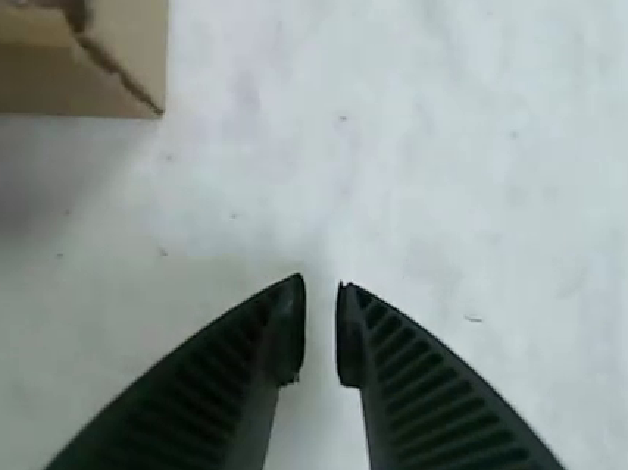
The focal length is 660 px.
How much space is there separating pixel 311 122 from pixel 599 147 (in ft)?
0.27

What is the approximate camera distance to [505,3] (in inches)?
7.24

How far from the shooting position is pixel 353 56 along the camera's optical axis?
18.2cm

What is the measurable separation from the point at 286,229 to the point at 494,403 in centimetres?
8.9

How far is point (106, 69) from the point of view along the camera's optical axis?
12.5cm

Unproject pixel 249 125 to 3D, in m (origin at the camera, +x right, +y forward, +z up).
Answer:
(-0.017, 0.180, 0.030)

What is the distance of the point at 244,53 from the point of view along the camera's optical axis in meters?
0.18

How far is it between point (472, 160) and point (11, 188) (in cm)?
12.2

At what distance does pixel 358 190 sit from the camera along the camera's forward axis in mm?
180

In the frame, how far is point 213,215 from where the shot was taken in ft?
0.58

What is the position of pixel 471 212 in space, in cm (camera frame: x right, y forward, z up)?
(4.3, 18.0, 0.6)

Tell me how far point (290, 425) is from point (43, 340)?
6.7 centimetres

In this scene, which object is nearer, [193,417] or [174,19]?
[193,417]

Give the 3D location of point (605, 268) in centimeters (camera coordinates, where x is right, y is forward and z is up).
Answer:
(8.1, 18.1, -0.9)

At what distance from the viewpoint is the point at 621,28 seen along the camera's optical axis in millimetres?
185

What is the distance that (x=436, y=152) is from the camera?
181mm

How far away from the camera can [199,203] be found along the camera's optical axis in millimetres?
178

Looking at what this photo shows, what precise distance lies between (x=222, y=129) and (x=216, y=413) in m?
0.10

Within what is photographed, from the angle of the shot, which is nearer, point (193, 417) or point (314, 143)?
point (193, 417)

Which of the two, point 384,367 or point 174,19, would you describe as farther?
point 174,19
